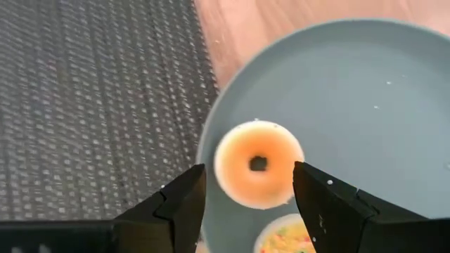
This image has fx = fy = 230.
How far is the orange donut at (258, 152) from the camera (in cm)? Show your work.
True span: about 4.6 cm
Edge pixels: (244, 205), (270, 122)
Span in pixels = sqrt((270 - 244)^2 + (205 - 122)^2) = 87 px
Depth = focal length * true span / span in pixels = 230 * 4.6 / 87 = 12.2 cm
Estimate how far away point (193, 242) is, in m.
0.081
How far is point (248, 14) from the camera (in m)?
0.162
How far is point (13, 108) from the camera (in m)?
0.156
